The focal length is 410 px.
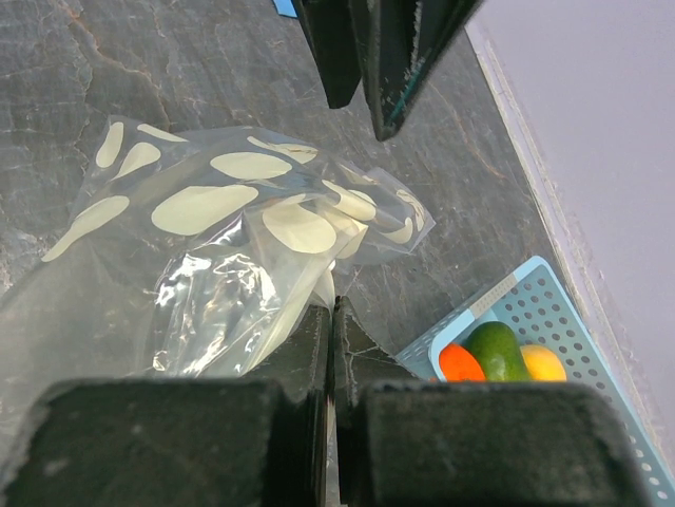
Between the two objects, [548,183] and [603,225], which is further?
[548,183]

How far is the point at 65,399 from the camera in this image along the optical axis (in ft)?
0.109

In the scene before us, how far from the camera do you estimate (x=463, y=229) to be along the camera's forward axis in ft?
1.635

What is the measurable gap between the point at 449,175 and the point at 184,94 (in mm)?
326

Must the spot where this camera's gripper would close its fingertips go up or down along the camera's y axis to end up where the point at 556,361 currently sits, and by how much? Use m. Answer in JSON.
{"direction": "down", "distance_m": 0.090}

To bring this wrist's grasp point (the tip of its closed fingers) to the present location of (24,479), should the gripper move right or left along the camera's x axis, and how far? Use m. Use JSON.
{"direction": "left", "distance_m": 0.021}

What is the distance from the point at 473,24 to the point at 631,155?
35.9 cm

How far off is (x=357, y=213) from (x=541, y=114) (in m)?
0.626

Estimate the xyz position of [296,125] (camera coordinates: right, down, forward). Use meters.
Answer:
(-0.040, -0.129, 0.411)

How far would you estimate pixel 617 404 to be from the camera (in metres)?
0.405

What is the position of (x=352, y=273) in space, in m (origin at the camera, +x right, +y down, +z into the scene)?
(0.014, 0.017, 0.382)

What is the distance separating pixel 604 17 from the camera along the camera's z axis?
573 mm

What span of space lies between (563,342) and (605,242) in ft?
0.821

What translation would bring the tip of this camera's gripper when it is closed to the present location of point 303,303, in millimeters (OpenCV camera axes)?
(-9, -2, -21)

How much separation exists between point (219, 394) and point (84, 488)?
0.036ft

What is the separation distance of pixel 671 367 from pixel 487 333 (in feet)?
1.103

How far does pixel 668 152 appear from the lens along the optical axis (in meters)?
0.524

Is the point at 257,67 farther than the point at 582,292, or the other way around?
the point at 582,292

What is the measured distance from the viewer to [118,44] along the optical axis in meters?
0.335

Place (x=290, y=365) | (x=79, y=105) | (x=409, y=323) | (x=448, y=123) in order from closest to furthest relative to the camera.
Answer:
(x=290, y=365) < (x=79, y=105) < (x=409, y=323) < (x=448, y=123)

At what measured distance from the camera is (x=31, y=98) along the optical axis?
28.3 centimetres

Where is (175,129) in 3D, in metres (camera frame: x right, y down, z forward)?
(-0.132, -0.103, 0.336)

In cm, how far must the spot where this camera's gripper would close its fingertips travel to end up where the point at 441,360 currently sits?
21.0

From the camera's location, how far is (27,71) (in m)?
0.289

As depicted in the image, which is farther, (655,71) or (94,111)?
(655,71)

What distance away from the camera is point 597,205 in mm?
594

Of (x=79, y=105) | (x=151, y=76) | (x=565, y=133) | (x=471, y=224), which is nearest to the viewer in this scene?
(x=79, y=105)
